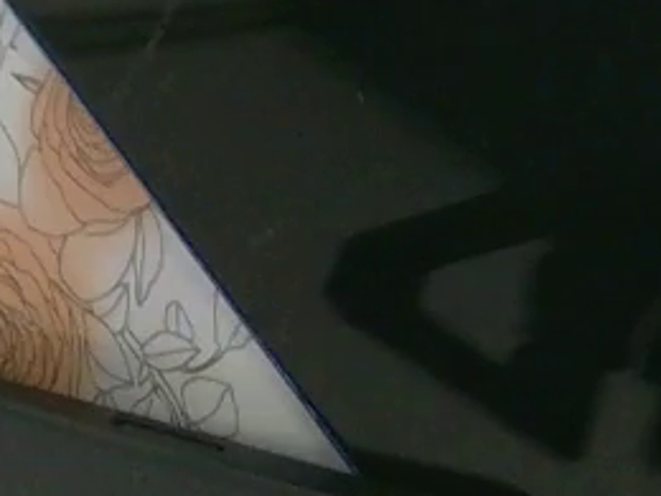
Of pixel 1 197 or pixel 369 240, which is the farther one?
pixel 1 197

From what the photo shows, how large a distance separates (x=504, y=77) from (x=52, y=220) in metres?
0.072

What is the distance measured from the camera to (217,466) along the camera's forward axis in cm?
14.4

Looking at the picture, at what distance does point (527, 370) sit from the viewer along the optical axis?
4.94 inches

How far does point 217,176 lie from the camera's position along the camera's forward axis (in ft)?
0.453

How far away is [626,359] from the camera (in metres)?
0.121

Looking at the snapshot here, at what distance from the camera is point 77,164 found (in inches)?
6.17

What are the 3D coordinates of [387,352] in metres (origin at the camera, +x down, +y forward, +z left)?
(0.012, 0.133, -0.006)

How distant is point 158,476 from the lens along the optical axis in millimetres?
147

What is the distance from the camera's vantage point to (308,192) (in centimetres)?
13.3

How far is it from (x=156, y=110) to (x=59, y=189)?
0.028 m

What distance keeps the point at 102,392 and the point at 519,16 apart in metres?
0.082

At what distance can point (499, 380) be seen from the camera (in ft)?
0.418

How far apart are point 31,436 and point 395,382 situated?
0.057 meters

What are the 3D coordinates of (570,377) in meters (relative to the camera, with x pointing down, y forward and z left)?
(0.014, 0.124, -0.025)

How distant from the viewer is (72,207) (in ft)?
0.519

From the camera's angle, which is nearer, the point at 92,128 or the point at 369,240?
the point at 369,240

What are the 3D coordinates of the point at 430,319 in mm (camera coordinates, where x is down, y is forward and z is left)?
(8, 129, -11)
